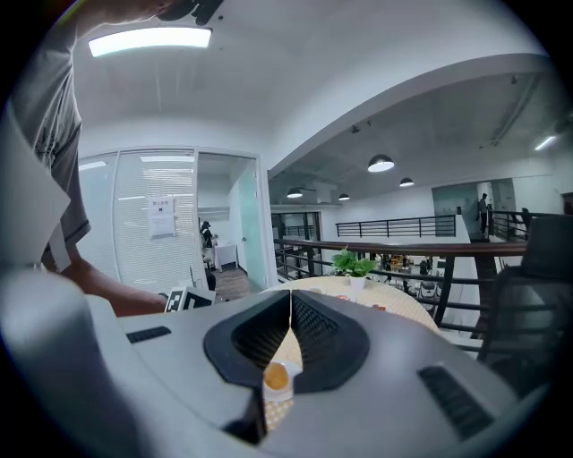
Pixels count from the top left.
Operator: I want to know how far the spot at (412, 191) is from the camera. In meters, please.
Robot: about 4.32 metres
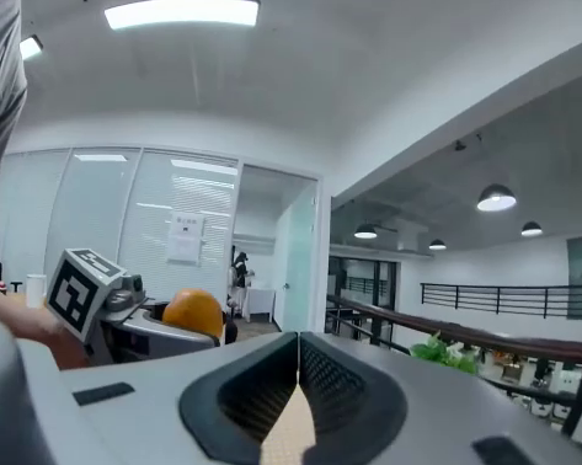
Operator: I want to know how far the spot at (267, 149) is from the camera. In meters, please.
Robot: about 2.05 metres
